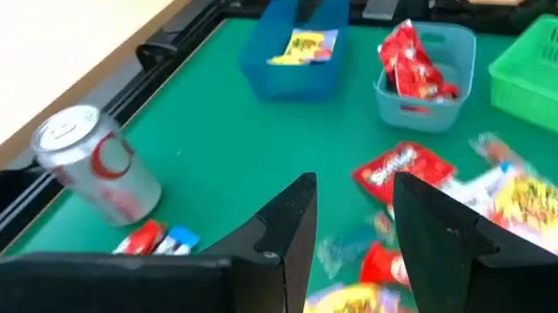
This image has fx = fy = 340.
**Question:** Estimate the actual length of the silver can. [inches]
**Answer:** 5.1

**Question:** how wide is the silver can, more than 1 inch? Yes or no?
**Answer:** Yes.

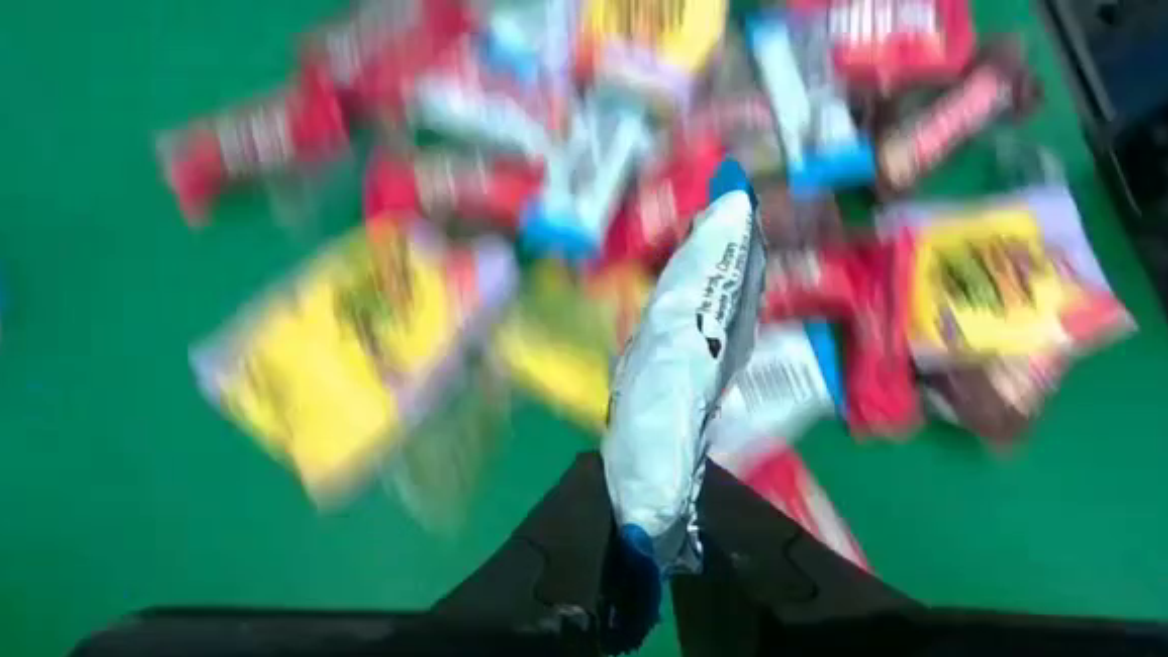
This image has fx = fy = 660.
**Question:** how wide is the yellow packet at [322, 372], more than 2 inches? Yes or no?
**Answer:** Yes.

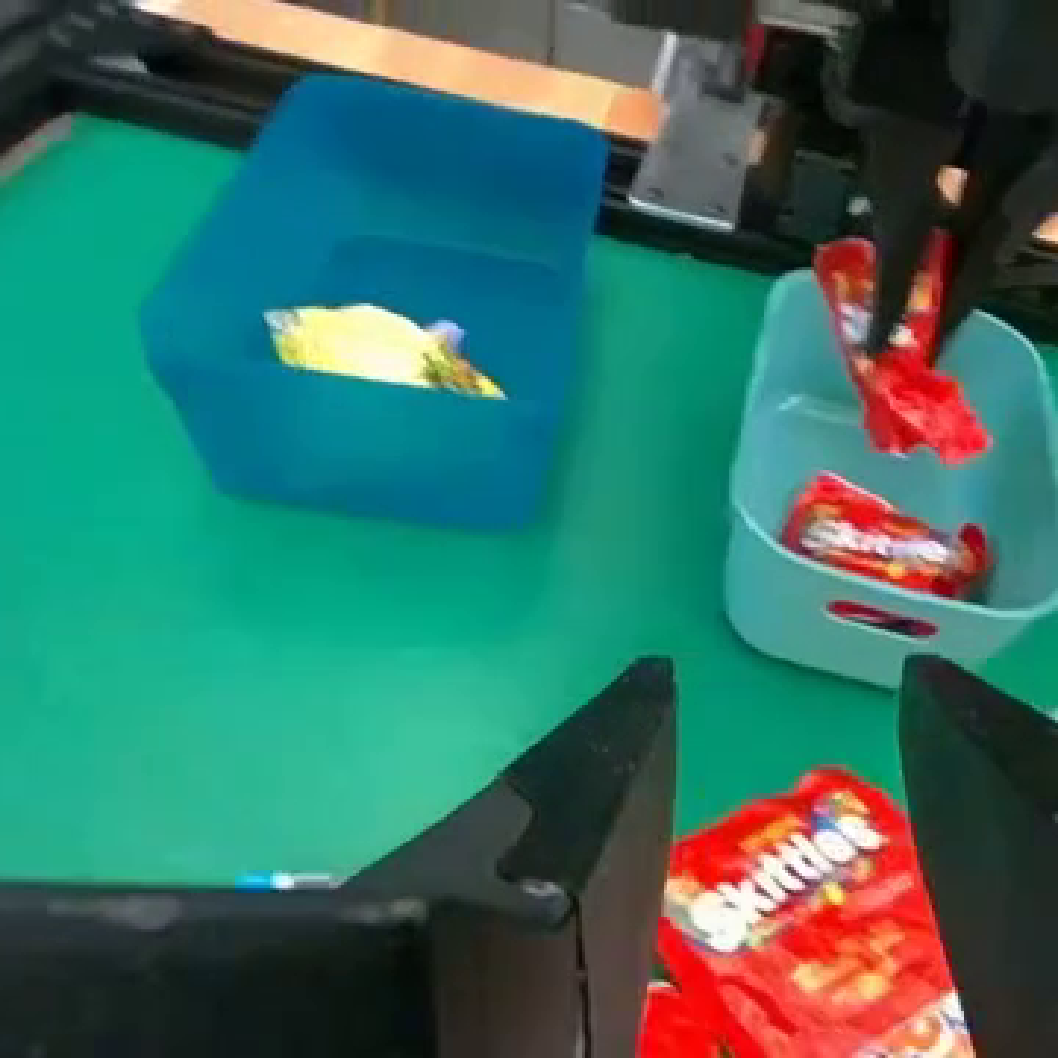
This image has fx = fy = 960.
**Question:** how wide is the dark blue basket at [407, 204], more than 10 inches? Yes or no?
**Answer:** No.

